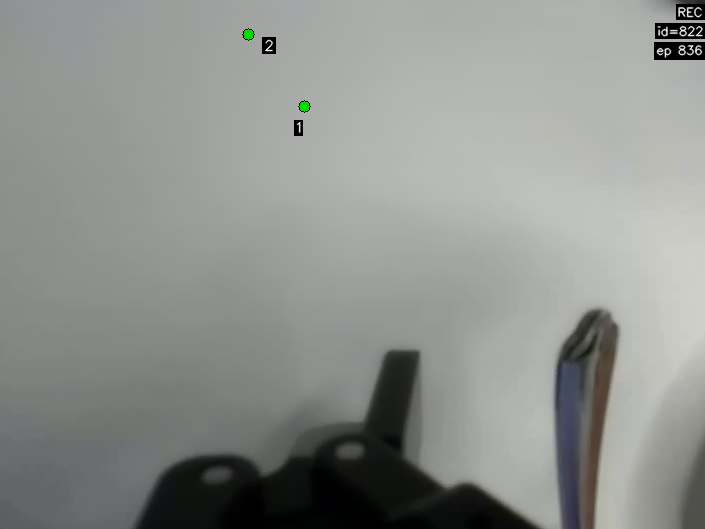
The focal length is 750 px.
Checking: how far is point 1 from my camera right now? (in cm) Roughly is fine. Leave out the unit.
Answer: 22
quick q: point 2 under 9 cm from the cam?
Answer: No
